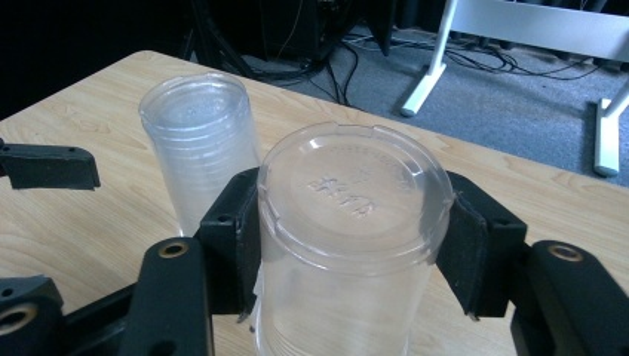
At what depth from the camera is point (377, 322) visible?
0.085 meters

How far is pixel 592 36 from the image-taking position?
1234mm

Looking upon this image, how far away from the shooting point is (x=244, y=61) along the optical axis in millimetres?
1521

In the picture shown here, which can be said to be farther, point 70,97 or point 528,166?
point 70,97

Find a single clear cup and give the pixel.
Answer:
(349, 245)

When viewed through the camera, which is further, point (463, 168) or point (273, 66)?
point (273, 66)

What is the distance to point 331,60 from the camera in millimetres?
1835

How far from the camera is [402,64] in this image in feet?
5.850

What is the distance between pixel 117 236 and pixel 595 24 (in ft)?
5.438

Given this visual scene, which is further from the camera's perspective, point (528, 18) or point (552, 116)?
point (552, 116)

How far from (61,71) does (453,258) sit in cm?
141.7

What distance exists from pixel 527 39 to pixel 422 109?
1.647 feet

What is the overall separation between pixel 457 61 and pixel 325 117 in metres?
1.630

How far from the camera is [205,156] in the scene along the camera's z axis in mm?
145

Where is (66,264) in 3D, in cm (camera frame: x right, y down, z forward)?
(-23.0, 8.1, 29.6)

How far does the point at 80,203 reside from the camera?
0.347m

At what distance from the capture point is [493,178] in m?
0.358

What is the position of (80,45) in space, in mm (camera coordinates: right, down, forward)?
(-823, -467, 1129)
